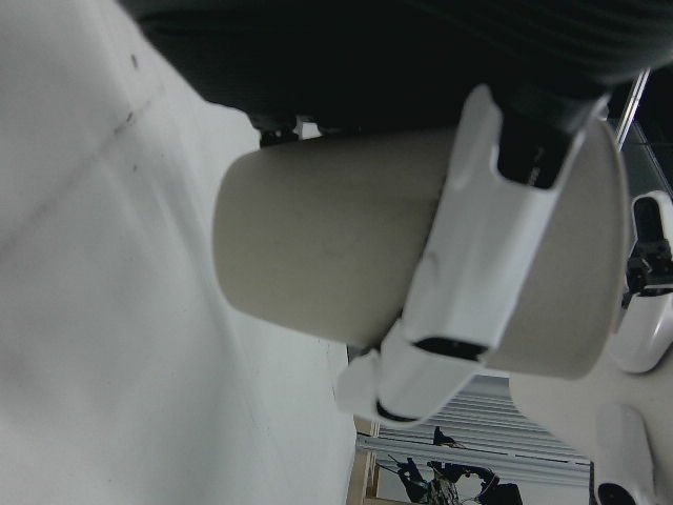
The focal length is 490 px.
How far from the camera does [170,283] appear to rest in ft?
0.974

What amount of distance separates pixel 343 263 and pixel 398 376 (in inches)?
1.09

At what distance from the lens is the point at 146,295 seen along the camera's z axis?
272 millimetres

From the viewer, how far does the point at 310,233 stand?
114mm

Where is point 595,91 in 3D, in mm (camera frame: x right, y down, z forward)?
(36, -22, 67)

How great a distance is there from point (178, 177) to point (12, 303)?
0.133 m

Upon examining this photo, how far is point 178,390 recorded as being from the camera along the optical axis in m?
0.316

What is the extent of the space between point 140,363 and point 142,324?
0.86 inches

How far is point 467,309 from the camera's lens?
0.085 meters

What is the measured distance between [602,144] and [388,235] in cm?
4.8

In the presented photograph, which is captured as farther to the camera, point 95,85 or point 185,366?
point 185,366

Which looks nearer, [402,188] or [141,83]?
[402,188]

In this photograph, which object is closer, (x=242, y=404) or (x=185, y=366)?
(x=185, y=366)

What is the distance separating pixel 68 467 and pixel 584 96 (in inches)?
9.83

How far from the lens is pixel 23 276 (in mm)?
188

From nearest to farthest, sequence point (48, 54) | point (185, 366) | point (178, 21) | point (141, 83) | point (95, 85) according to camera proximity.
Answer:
point (178, 21) → point (48, 54) → point (95, 85) → point (141, 83) → point (185, 366)

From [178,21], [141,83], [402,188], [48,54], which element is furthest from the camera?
[141,83]

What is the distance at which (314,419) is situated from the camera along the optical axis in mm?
745

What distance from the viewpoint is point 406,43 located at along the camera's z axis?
0.076 metres

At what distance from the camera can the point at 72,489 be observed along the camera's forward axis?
0.732 feet

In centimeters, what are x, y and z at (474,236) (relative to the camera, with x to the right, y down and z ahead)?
(2.3, -0.2, 8.1)

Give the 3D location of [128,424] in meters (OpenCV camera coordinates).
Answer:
(-0.114, 0.095, 0.264)

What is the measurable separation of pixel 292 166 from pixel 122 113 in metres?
0.158
